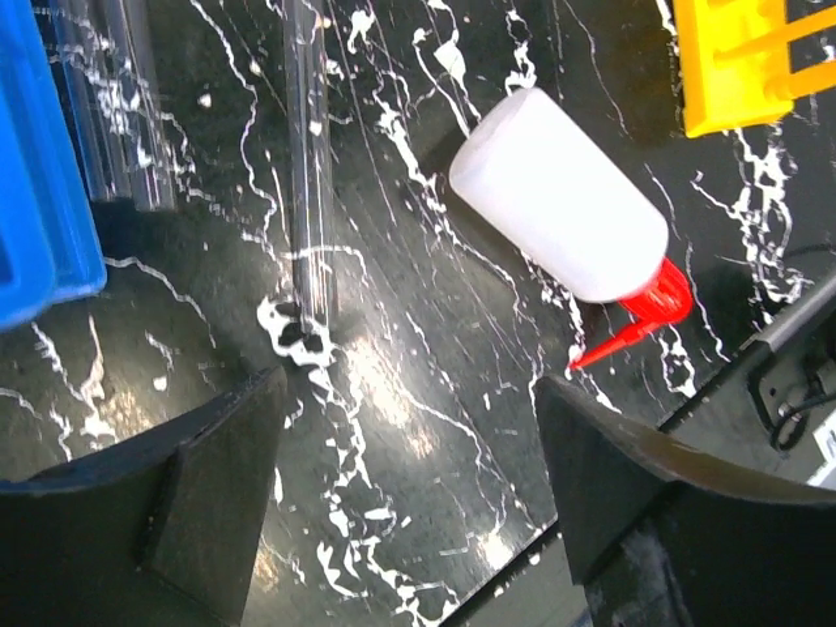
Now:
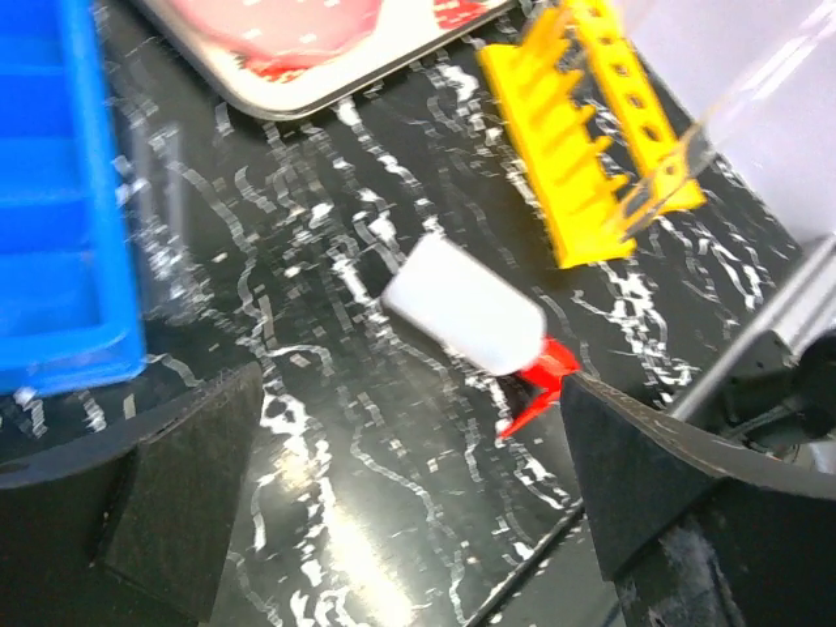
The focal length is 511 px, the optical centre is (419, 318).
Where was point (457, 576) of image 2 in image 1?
[501, 520]
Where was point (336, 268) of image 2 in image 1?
[385, 122]
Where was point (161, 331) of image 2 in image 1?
[123, 221]
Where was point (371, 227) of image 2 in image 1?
[436, 57]
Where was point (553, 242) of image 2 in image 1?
[685, 94]
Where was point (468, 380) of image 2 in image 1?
[545, 294]
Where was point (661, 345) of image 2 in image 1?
[779, 251]
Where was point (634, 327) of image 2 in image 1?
[754, 225]
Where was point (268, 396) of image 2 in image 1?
[285, 318]
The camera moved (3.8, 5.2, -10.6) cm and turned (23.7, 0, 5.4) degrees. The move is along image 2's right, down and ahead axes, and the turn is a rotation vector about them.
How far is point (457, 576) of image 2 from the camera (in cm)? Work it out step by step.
Match in image 1: (501, 520)
Lens distortion: small
With the camera's turn undone = (501, 520) rotated by (-23.7, 0, -5.4) degrees = (564, 820)
Disparity in y = 820 - 576 = 244 px
Pixels from centre = 820 - 318 = 502 px
Depth = (focal length · move down - pixels from centre · move ahead) / disparity = (511 · 5.2 - 502 · (-10.6)) / 244 = (2657.2 - (-5321.2)) / 244 = 7978.4 / 244 = 32.7 cm
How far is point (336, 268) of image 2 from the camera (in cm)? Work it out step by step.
Match in image 1: (385, 122)
Lens distortion: small
With the camera's turn undone = (385, 122) rotated by (-23.7, 0, -5.4) degrees = (380, 346)
Disparity in y = 346 - 268 = 78 px
Pixels from centre = 346 - 318 = 28 px
Depth = (focal length · move down - pixels from centre · move ahead) / disparity = (511 · 5.2 - 28 · (-10.6)) / 78 = (2657.2 - (-296.8)) / 78 = 2954 / 78 = 37.9 cm
